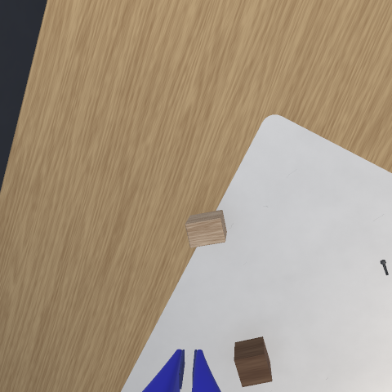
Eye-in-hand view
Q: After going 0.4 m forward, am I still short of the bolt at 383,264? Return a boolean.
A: False
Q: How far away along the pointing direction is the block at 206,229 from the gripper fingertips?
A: Still 0.215 m.
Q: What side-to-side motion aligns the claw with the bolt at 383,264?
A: About 0.190 m right, I think.
